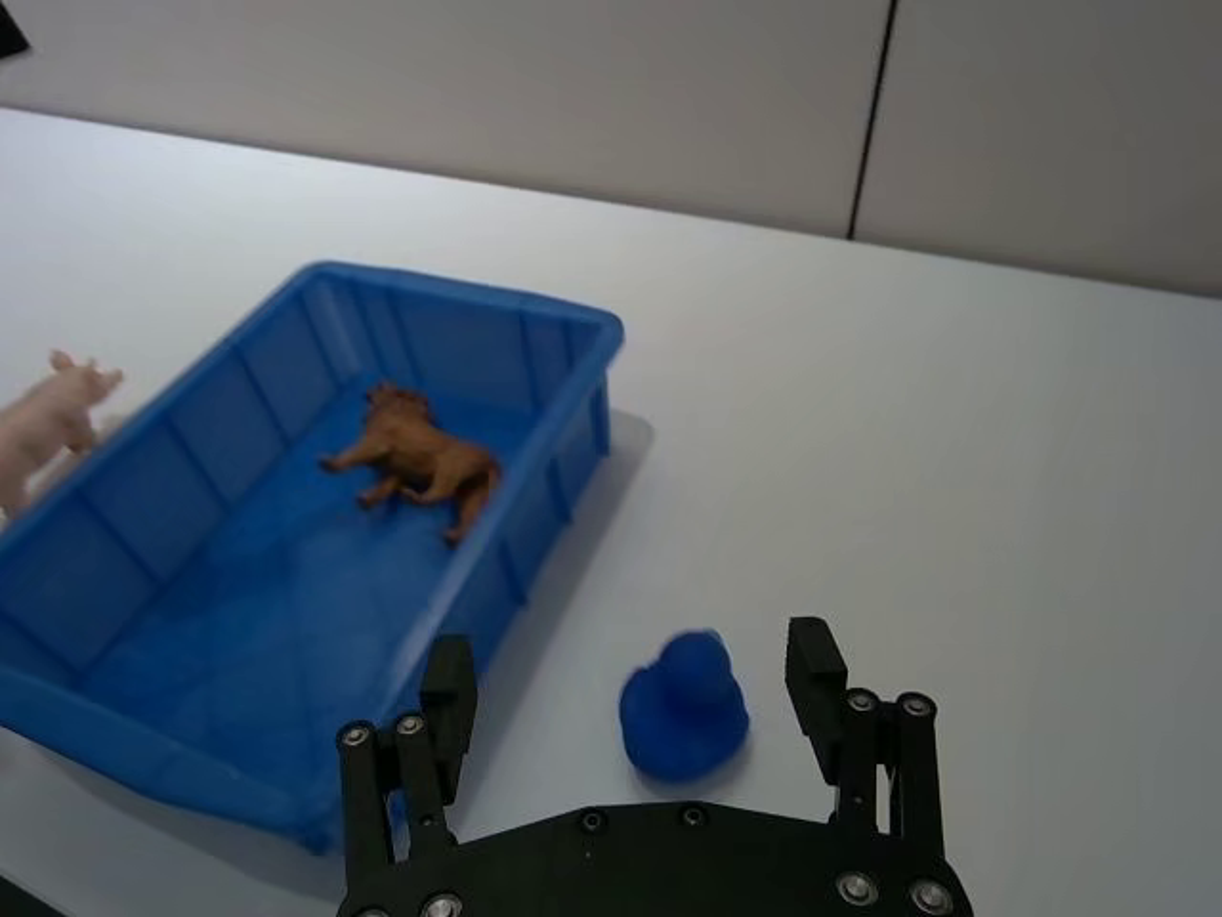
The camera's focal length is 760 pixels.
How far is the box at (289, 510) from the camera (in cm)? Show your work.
Actual size ≈ 18.3 cm
Edge pixels: (129, 420), (505, 631)
Size in pixels = sqrt((505 - 129)^2 + (631 - 420)^2) = 431 px
Distance = focal length * actual size / size in pixels = 760 * 18.3 / 431 = 32.3 cm
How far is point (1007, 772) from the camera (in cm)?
26.5
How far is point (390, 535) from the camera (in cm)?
35.3
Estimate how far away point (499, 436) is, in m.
0.393
